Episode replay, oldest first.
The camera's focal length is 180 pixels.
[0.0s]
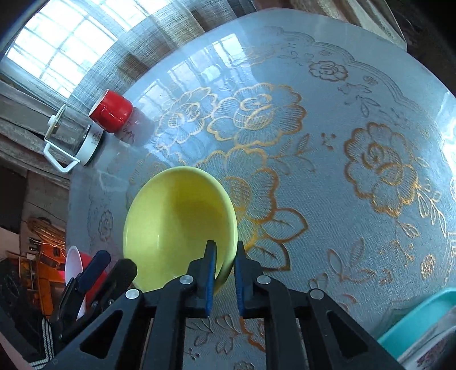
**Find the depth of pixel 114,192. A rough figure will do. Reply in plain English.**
Approximately 10 inches.

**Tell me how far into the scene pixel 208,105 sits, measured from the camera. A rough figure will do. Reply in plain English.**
Close to 9 inches.

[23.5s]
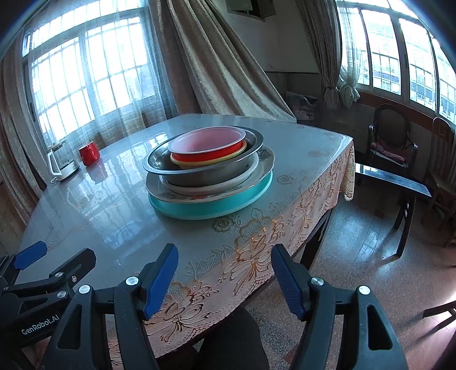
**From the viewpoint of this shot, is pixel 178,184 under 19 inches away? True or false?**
True

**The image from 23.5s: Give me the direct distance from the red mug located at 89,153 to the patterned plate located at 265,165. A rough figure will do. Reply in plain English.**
Around 28 inches.

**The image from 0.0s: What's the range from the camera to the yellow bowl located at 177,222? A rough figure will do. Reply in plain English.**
Its depth is about 6 inches.

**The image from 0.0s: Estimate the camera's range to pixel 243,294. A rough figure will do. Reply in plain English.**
It's roughly 3 inches from the lens.

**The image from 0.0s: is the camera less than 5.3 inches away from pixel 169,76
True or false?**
False

